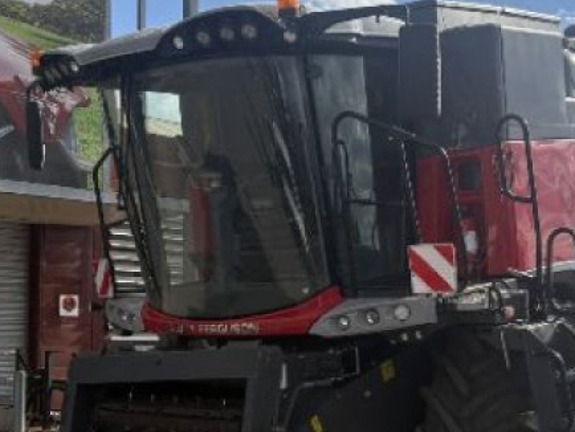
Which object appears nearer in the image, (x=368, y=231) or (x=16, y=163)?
(x=368, y=231)

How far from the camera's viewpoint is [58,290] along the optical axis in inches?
599

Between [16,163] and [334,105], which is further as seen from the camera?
[16,163]

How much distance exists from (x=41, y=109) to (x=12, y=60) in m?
6.36

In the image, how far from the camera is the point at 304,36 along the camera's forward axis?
5.85 meters

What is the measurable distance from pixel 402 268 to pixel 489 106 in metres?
1.22

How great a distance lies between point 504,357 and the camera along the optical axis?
231 inches

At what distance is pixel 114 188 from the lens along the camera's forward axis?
7093 mm

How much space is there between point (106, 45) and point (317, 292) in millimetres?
2083

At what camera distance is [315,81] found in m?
6.06

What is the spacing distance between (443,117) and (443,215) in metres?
0.64

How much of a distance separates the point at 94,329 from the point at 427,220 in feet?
32.6

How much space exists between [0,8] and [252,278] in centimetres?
935

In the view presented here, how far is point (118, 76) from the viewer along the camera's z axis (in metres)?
6.65

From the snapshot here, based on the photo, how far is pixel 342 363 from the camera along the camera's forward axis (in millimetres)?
5965

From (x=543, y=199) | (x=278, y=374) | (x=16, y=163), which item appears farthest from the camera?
(x=16, y=163)

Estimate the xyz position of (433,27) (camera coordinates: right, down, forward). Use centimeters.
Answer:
(81, -104, 560)

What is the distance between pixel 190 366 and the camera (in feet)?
19.4

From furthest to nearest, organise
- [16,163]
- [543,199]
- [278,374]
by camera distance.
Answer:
1. [16,163]
2. [543,199]
3. [278,374]

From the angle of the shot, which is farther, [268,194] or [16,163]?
[16,163]

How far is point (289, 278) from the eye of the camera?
6.09 meters

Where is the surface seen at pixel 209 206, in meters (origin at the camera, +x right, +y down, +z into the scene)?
(-0.48, -0.06, 6.38)

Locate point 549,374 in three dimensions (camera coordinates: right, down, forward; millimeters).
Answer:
(1486, 898, 5616)
